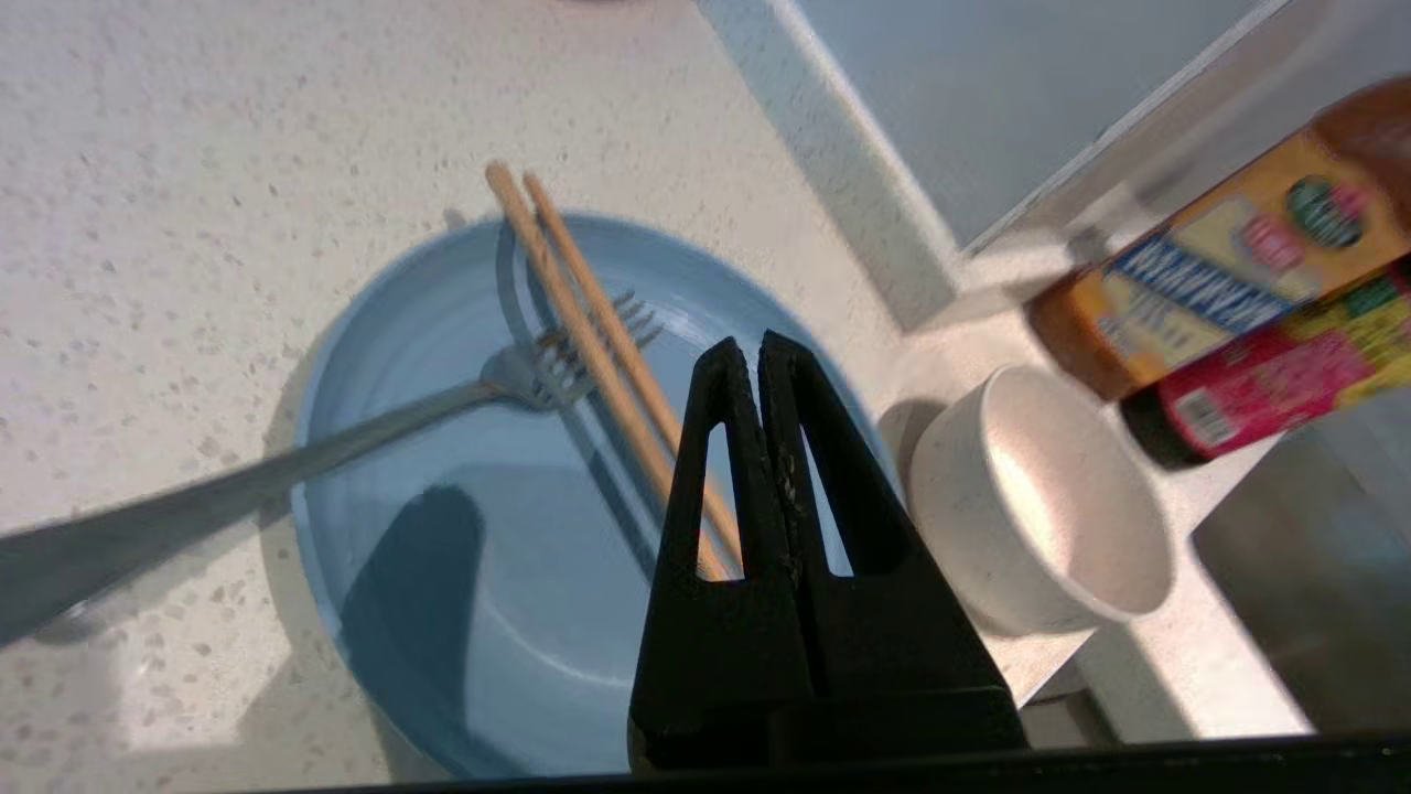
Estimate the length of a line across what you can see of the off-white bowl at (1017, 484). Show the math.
Real size ≈ 10.3 cm
Edges: (965, 397), (1101, 621)
Apparent size = √((1101 − 965)² + (621 − 397)²) = 262 px
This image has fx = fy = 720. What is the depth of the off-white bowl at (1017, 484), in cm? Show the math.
Distance from the camera = focal length × real size / apparent size = 720 × 10.3 / 262 = 28.3 cm
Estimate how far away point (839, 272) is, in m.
0.400
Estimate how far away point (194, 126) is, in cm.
25.6
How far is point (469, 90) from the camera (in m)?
0.338
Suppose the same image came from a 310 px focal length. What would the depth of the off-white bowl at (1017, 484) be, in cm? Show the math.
Distance from the camera = focal length × real size / apparent size = 310 × 10.3 / 262 = 12.2 cm
